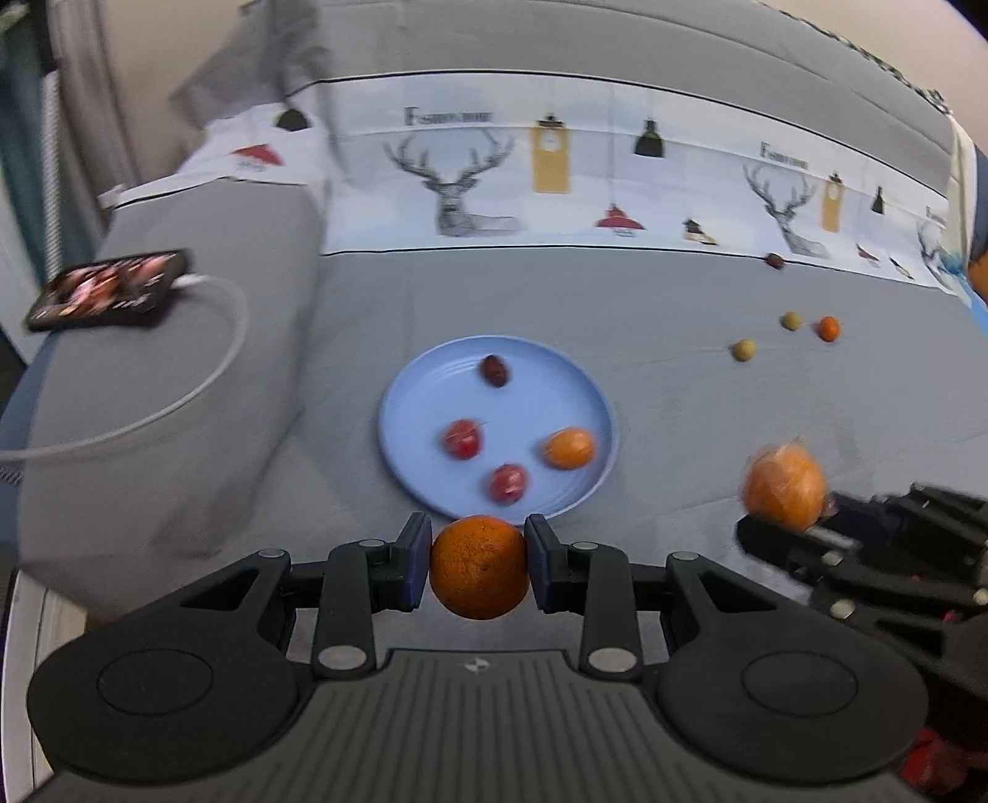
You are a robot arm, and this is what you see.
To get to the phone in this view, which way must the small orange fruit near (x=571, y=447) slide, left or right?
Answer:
left
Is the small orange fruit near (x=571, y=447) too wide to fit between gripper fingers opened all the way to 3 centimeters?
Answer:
yes
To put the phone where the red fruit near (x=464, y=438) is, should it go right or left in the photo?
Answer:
right
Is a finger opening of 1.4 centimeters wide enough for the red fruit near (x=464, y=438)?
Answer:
no
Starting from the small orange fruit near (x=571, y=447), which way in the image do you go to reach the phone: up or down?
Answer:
up
